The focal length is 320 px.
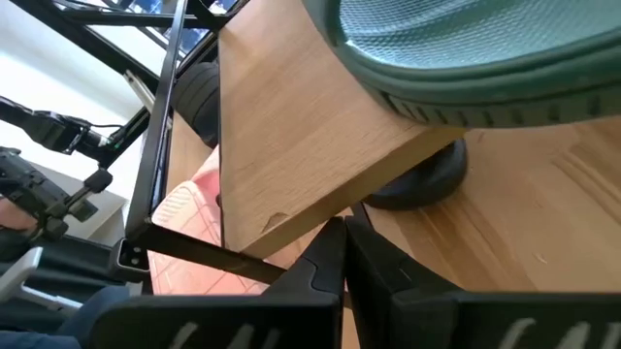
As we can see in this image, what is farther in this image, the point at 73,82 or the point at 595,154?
the point at 73,82

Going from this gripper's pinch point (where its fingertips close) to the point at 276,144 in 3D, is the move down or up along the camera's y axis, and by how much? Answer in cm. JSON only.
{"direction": "up", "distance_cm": 3.1}

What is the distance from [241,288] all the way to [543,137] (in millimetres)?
237

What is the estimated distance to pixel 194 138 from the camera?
1.779ft

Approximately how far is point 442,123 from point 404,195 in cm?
15.1

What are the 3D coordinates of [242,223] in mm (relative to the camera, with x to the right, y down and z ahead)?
(-28, 18, 116)

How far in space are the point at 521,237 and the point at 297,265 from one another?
171 millimetres

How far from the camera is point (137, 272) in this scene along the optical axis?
38.7 cm

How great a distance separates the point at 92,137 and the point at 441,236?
33.20 inches

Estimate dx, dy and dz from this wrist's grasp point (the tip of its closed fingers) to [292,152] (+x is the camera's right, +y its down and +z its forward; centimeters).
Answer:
(-2.0, -2.7, 1.0)

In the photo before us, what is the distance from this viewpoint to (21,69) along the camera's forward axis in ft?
7.01

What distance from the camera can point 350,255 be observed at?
8.7 cm

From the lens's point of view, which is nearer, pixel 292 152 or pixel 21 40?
pixel 292 152

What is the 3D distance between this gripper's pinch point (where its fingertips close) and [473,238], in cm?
13.0

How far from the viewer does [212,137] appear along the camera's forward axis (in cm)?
45.2

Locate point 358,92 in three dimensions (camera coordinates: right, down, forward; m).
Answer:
(0.015, -0.030, 0.113)

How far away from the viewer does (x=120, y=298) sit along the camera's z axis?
3.874 ft

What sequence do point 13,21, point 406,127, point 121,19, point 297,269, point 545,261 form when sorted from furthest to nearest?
point 13,21
point 121,19
point 545,261
point 406,127
point 297,269

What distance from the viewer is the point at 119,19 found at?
584mm

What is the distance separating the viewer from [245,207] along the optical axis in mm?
120

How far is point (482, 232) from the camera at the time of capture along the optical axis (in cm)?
19.9

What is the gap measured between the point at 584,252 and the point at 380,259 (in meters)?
0.16

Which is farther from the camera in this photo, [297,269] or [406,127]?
[406,127]

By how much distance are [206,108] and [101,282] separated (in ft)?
5.51

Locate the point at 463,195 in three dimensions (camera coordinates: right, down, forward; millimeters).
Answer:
(101, 14, 218)

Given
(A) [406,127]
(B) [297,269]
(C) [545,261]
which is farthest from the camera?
(C) [545,261]

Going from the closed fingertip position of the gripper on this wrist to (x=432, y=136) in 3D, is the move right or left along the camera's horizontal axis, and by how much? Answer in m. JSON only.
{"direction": "right", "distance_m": 0.022}
